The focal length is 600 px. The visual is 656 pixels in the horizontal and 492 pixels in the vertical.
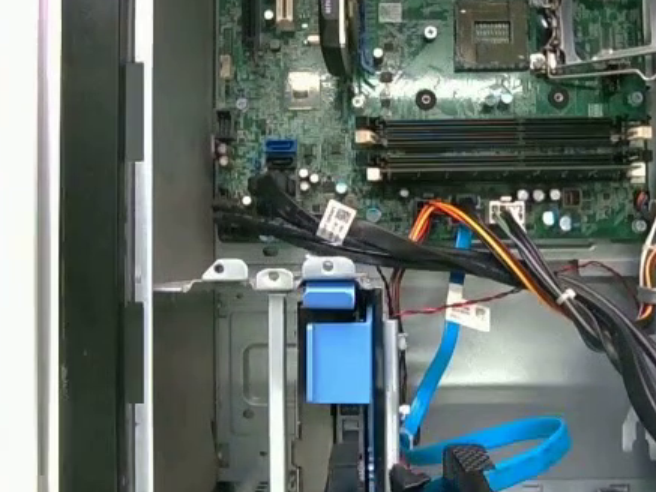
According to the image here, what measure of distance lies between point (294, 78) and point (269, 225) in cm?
10.4

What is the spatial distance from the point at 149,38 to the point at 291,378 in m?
0.122

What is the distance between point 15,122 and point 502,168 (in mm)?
297

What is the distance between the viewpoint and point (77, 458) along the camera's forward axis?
0.612 feet

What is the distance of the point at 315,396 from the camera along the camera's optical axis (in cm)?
19.6

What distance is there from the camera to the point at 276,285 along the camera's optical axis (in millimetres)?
198

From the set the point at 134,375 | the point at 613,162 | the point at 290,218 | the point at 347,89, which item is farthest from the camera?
the point at 347,89

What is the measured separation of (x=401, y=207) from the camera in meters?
0.333

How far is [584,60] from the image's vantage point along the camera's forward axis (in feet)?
1.034

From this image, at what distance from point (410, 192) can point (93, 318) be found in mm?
194

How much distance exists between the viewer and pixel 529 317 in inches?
13.62

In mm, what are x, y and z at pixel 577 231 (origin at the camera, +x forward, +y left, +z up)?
(326, -140, 8)

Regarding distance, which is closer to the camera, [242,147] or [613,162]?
[613,162]

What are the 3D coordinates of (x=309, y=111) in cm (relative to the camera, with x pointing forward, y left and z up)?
(34.4, 1.0, 7.7)

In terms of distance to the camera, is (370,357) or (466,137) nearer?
(370,357)

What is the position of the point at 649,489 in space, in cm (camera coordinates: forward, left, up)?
(33.0, -18.5, -14.1)

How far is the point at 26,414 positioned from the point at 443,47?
1.091 ft

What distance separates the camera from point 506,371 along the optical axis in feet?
1.134

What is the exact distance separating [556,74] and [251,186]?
0.182m

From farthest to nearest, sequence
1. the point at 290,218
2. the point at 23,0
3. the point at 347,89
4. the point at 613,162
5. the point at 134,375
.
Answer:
the point at 23,0, the point at 347,89, the point at 613,162, the point at 290,218, the point at 134,375

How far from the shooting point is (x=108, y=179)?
0.188 meters

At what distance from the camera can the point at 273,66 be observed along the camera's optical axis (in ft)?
1.137

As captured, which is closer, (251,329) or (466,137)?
(466,137)
